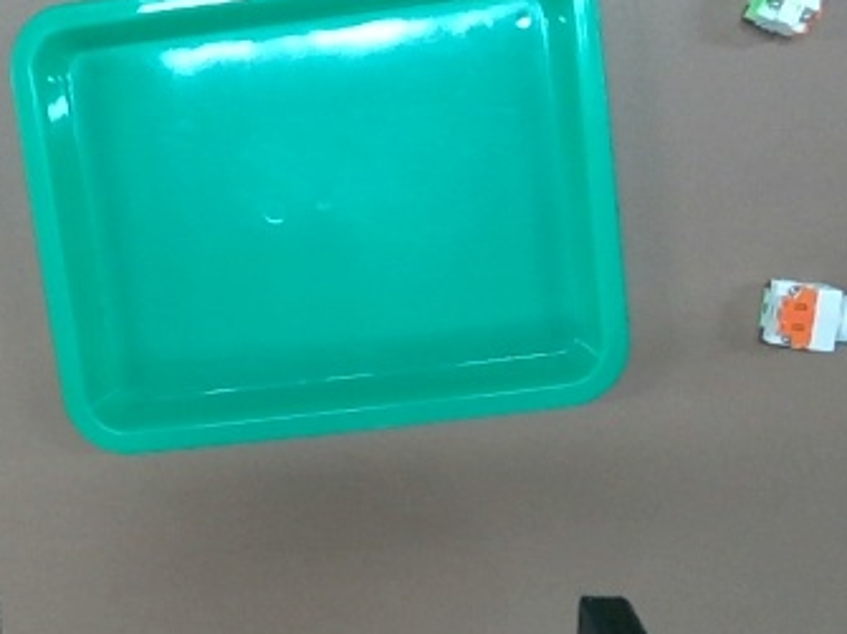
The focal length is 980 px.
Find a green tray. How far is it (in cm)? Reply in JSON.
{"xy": [327, 188], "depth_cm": 58.7}
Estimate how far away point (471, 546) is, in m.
0.621
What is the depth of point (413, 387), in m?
0.586
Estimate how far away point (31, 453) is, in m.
0.622
